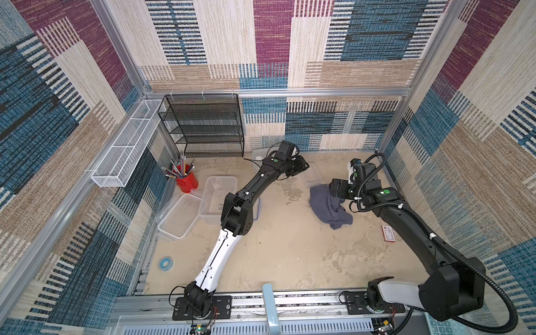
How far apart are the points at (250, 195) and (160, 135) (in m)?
0.711
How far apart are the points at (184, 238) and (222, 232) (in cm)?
33.1
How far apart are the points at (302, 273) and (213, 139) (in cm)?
80.7
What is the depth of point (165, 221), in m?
0.967
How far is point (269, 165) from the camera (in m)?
0.779
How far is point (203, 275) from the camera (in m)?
0.664
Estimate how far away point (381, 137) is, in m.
1.191
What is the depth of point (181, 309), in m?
0.744
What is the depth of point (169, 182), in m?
1.168
